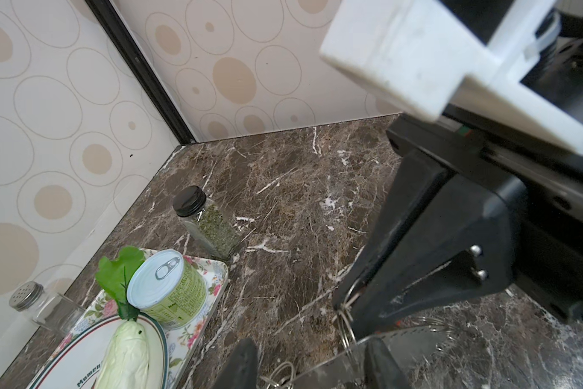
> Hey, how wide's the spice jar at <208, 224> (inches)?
2.0 inches.
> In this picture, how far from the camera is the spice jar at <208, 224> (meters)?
0.390 meters.
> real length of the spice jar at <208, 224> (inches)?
4.4 inches.
